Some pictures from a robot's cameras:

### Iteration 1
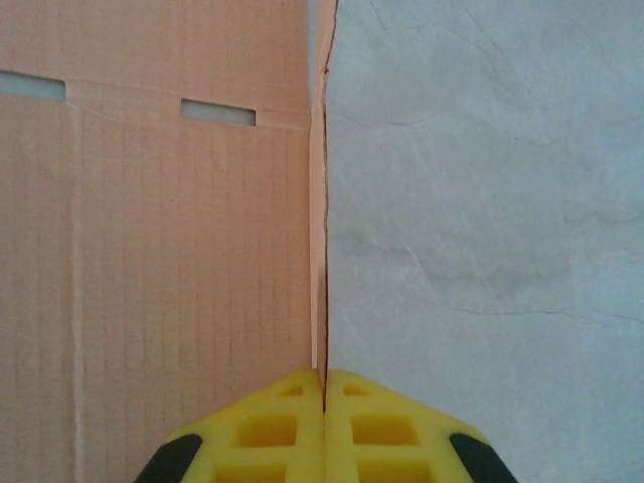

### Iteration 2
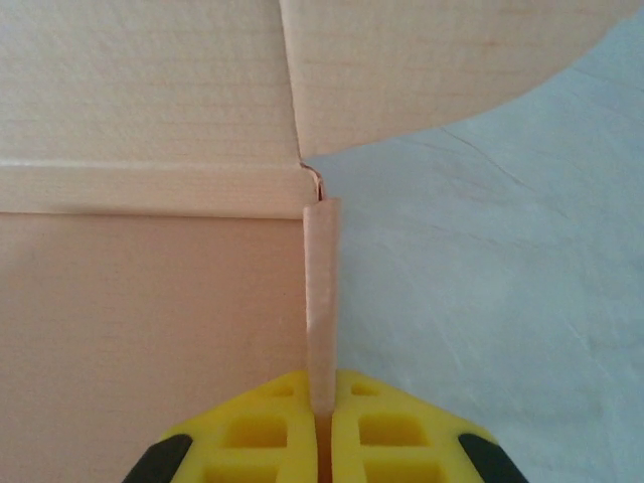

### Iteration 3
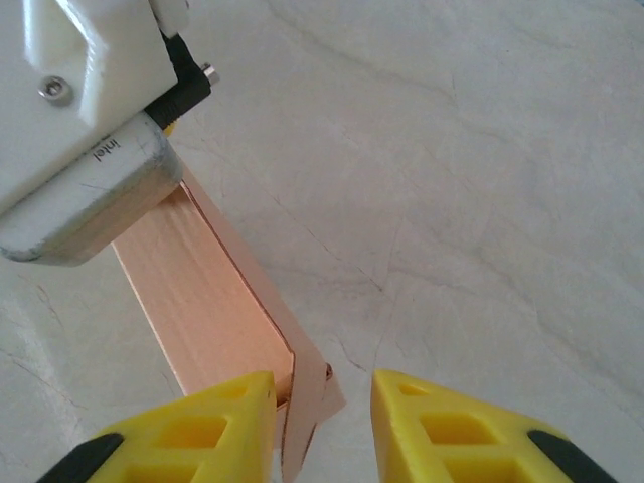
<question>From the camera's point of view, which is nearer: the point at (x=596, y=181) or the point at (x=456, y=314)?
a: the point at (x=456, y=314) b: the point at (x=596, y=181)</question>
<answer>a: the point at (x=456, y=314)</answer>
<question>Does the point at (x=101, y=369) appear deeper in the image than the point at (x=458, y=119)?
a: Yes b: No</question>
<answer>b: No</answer>
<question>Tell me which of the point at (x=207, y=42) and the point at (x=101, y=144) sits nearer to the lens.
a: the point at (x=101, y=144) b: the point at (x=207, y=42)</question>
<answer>a: the point at (x=101, y=144)</answer>
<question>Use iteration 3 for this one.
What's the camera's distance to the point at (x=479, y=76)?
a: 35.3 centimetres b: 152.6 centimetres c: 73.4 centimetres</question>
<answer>a: 35.3 centimetres</answer>
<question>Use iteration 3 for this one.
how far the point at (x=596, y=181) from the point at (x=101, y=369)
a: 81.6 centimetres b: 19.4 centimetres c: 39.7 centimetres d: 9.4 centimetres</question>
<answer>c: 39.7 centimetres</answer>
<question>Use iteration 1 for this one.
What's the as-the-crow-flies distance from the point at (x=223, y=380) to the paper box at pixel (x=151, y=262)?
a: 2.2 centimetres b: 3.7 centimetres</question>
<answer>b: 3.7 centimetres</answer>
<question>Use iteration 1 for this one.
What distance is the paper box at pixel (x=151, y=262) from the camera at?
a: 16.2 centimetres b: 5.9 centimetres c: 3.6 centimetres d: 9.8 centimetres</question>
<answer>d: 9.8 centimetres</answer>
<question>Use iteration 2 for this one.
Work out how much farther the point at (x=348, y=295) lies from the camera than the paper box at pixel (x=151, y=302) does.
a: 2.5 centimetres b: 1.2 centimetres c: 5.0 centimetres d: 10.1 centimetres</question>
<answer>a: 2.5 centimetres</answer>
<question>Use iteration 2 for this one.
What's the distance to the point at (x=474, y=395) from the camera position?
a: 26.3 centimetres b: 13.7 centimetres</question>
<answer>b: 13.7 centimetres</answer>
